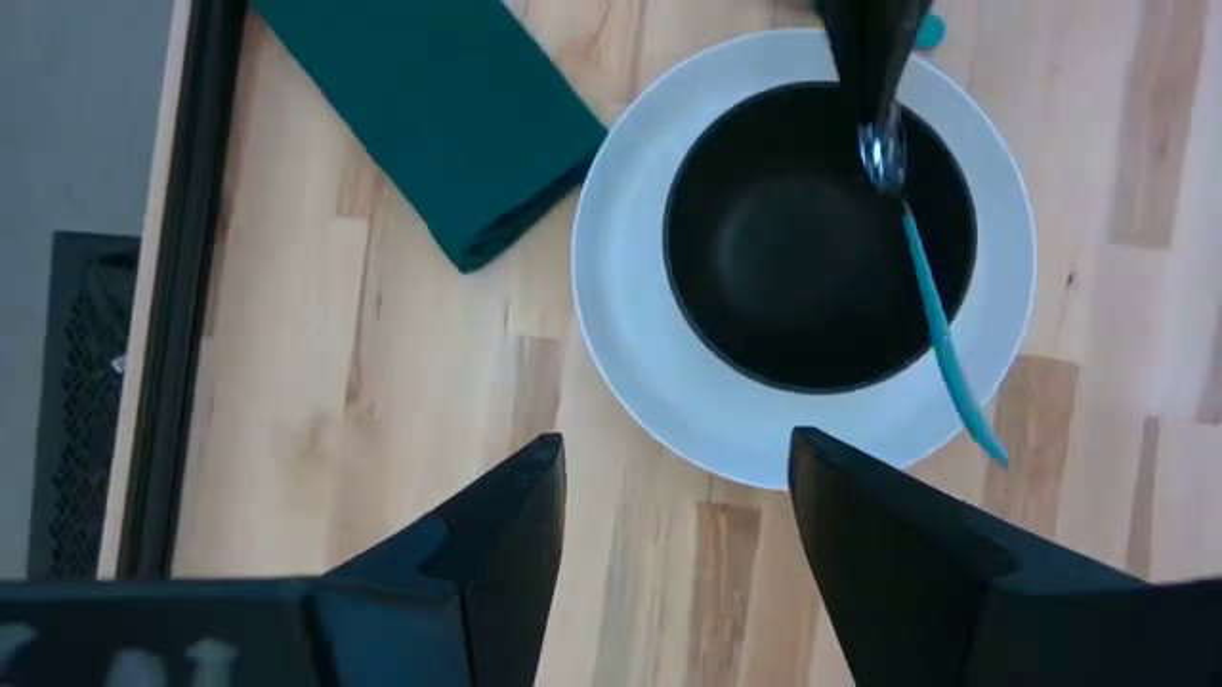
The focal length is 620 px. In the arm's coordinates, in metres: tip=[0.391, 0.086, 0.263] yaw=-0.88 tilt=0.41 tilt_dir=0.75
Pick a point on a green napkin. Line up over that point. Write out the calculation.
Green napkin: at (451, 96)
Where the gripper would land: (647, 409)
Offset right in the image: about -0.116 m
Offset up in the image: about 0.185 m
Image right, in the arm's axes = (cos(yaw), sin(yaw)) = (cos(-0.88), sin(-0.88)) = (0.637, -0.771)
Image up, in the arm's axes = (-sin(yaw), cos(yaw)) = (0.771, 0.637)
Move = offset right * image right + offset up * image up = -0.116 * (0.637, -0.771) + 0.185 * (0.771, 0.637) = (0.069, 0.207) m
Target = tip + move = (0.391, 0.086) + (0.069, 0.207) = (0.460, 0.293) m
Length of the move = sqrt(0.069^2 + 0.207^2) = 0.218 m
Lined up before moving (within 0.02 m)? 0.218 >= 0.02, so no
